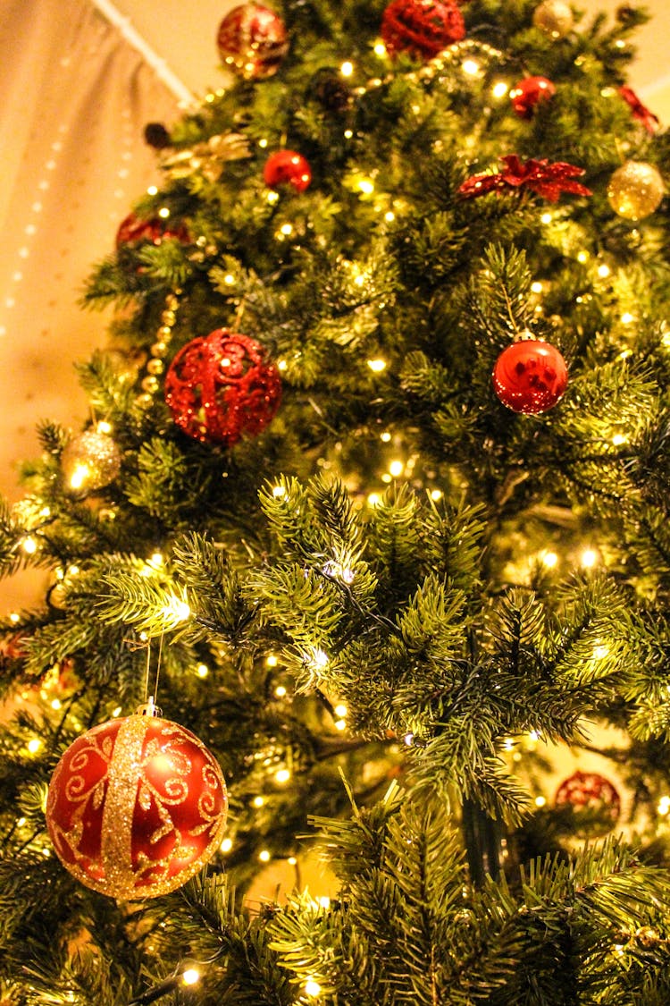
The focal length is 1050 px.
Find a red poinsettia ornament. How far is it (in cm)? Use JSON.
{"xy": [527, 179], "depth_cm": 120.4}
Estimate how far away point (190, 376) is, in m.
1.242
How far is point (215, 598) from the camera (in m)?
0.937
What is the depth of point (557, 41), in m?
1.708
